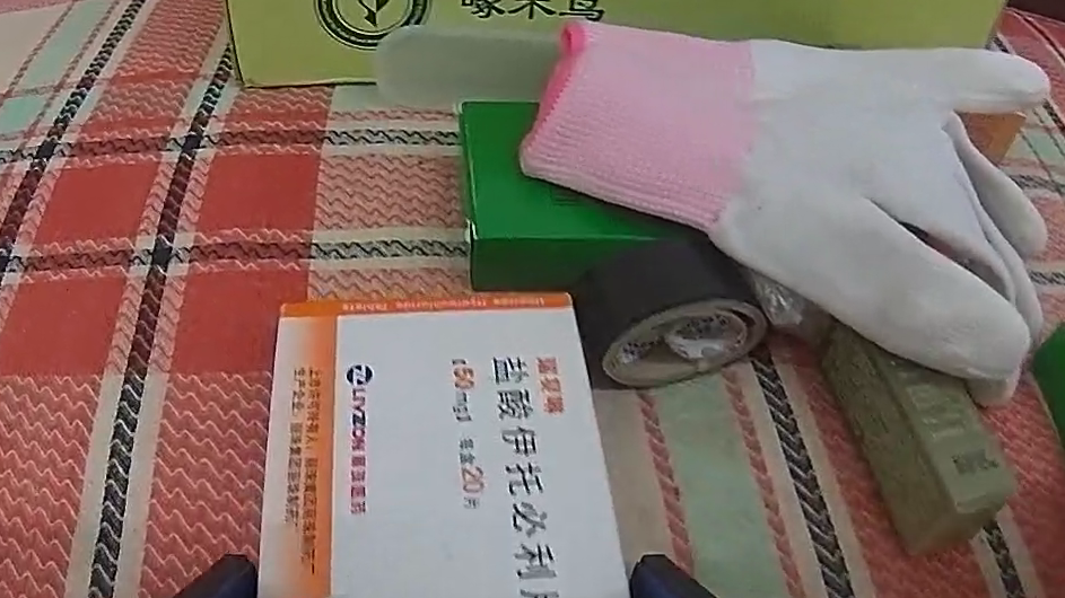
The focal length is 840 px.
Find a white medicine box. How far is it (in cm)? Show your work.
Position in the image: (444, 507)
Endpoints: (259, 557), (622, 551)
Apparent size = sqrt((622 - 259)^2 + (557 - 551)^2) = 363 px
True size ≈ 6.1 cm
Depth = focal length * true size / apparent size = 840 * 6.1 / 363 = 14.1 cm
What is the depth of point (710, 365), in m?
0.20
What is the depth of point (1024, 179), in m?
0.27
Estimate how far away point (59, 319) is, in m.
0.20
